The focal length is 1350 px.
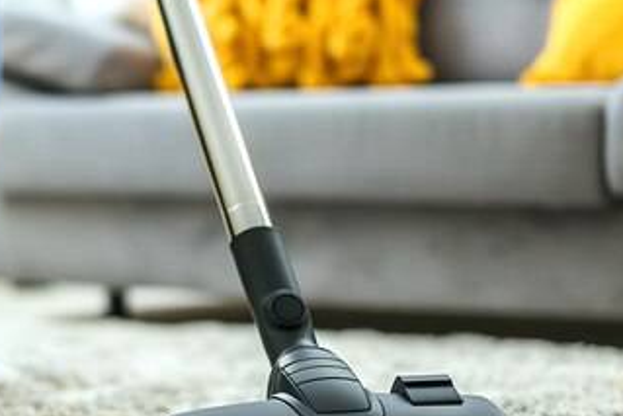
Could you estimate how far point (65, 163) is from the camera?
1.89 m

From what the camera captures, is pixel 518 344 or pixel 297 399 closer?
pixel 297 399

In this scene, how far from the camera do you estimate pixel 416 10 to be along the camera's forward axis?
87.5 inches

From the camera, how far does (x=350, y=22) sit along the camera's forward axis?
209 cm

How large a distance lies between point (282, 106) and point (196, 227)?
0.75 feet

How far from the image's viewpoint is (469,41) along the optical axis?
86.3 inches

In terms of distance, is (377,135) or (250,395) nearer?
(250,395)

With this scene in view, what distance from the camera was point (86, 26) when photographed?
209cm

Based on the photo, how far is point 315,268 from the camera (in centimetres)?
177

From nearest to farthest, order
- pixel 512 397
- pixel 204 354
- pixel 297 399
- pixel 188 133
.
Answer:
pixel 297 399 < pixel 512 397 < pixel 204 354 < pixel 188 133

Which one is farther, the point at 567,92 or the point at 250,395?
the point at 567,92

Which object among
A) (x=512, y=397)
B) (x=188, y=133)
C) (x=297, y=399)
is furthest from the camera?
(x=188, y=133)

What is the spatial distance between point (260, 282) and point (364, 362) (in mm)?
535

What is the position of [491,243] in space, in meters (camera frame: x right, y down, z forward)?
(0.22, 0.04, 1.66)

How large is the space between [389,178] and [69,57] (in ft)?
2.02

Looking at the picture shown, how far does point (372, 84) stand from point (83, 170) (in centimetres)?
51

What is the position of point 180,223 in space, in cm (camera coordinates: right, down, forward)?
(-18, 2, 186)

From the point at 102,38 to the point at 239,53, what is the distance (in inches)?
8.6

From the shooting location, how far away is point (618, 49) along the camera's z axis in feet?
6.25

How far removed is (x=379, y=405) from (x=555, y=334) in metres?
1.05

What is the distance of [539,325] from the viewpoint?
77.4 inches

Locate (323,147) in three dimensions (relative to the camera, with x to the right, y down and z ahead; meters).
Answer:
(0.01, -0.08, 1.70)

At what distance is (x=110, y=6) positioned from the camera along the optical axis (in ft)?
7.59
